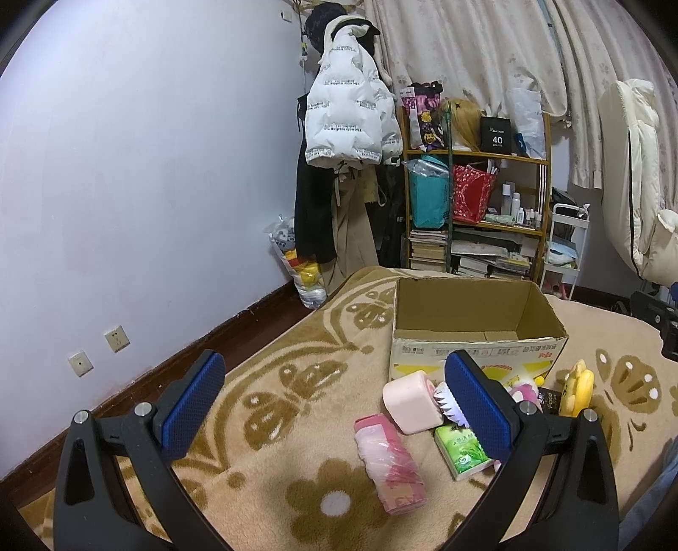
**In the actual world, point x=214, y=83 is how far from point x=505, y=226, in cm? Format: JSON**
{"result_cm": 146.4}

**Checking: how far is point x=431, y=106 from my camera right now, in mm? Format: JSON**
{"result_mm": 916}

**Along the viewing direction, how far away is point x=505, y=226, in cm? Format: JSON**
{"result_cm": 98.2}

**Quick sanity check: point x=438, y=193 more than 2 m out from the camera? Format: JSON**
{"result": false}

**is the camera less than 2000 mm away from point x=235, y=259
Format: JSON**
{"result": true}

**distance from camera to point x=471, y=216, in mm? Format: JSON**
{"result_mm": 1052}

